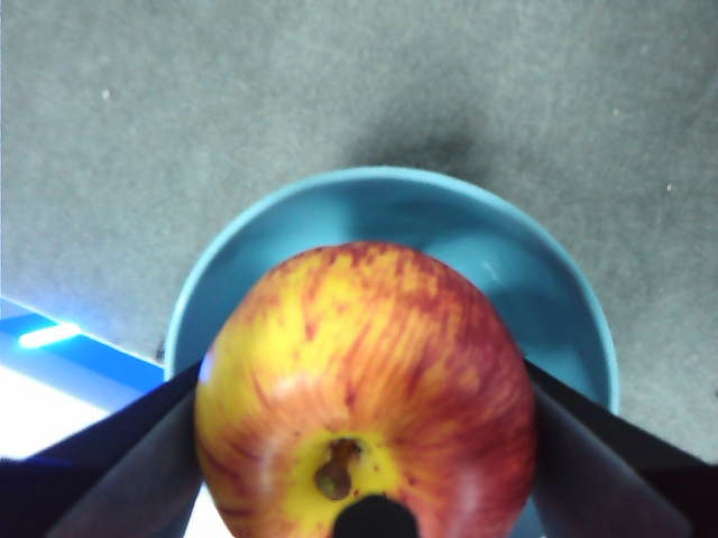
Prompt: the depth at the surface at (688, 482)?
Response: 69 mm

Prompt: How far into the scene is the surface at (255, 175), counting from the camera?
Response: 186 mm

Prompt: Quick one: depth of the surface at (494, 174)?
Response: 176 mm

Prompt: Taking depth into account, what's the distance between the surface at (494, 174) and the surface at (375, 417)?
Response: 117 mm

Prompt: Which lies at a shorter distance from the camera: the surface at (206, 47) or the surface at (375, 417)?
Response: the surface at (375, 417)

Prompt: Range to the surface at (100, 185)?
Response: 194 mm

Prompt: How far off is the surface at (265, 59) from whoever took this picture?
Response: 178 mm

